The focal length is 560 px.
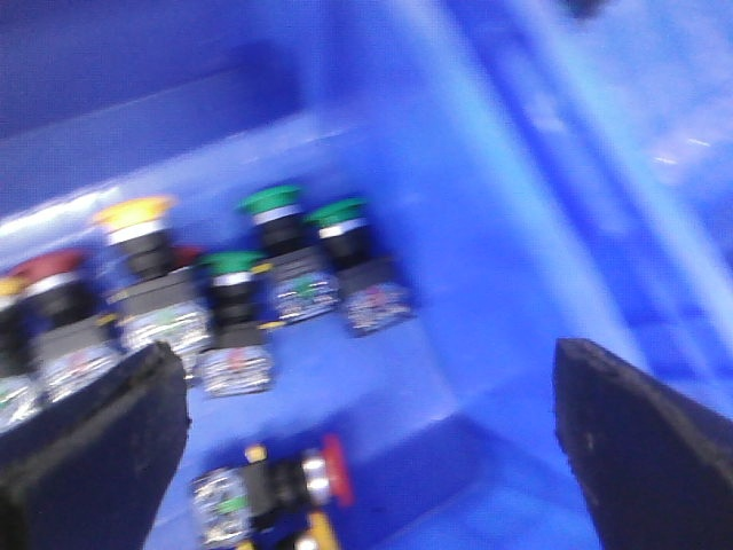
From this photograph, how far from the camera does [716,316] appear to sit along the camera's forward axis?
8.24 inches

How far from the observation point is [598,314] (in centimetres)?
20.1

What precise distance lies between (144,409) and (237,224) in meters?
0.263

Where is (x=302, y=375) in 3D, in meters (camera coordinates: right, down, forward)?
(-0.038, 0.074, 0.330)

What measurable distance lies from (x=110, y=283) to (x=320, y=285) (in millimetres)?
119

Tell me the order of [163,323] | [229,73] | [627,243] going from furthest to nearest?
1. [229,73]
2. [163,323]
3. [627,243]

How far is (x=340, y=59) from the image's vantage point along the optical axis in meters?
0.289

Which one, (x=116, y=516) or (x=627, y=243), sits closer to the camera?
(x=116, y=516)

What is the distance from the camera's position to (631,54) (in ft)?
1.447

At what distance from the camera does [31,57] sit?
0.280 m

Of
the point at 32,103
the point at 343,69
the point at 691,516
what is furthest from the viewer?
the point at 32,103

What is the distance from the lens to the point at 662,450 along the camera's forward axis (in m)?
0.076

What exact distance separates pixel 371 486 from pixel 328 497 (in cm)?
3.6

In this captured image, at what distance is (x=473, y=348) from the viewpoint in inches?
11.26

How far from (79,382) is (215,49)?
20.7cm

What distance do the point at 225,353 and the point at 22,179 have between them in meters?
0.161

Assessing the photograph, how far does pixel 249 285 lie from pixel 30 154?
156 mm

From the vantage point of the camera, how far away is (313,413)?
1.070 feet

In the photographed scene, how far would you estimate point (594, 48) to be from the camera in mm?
435

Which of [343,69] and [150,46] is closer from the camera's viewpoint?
[343,69]

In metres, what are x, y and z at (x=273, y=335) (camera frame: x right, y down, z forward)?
(-0.056, 0.051, 0.332)

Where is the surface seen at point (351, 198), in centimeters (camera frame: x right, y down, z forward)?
(-1.0, -3.0, 32.6)

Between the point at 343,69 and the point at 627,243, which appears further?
the point at 343,69
